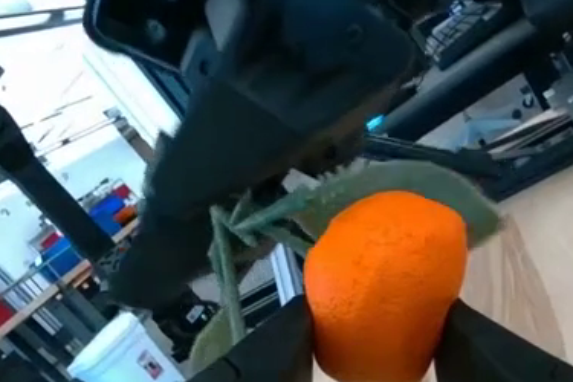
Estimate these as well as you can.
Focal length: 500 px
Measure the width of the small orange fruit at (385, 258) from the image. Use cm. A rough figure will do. I'd estimate 3 centimeters.
